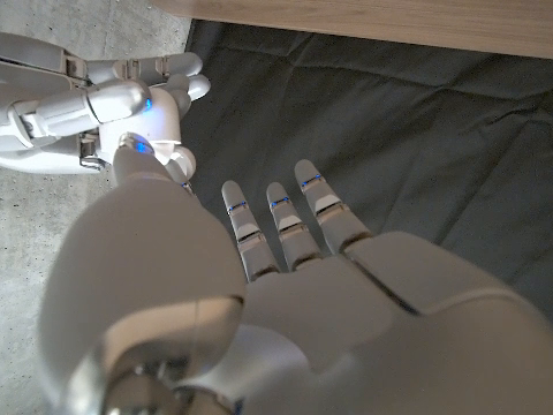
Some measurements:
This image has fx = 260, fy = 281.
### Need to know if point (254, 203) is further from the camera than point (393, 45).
yes

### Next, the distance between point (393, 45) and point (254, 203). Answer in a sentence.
The direct distance between point (393, 45) and point (254, 203) works out to 40 centimetres.

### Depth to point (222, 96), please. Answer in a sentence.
The range from the camera to point (222, 96) is 68 centimetres.

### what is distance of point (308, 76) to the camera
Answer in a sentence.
Point (308, 76) has a depth from the camera of 56 centimetres.

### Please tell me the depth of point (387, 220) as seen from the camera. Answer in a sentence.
Relative to the camera, point (387, 220) sits at a depth of 53 centimetres.

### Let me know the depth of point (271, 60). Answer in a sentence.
Point (271, 60) has a depth from the camera of 60 centimetres.

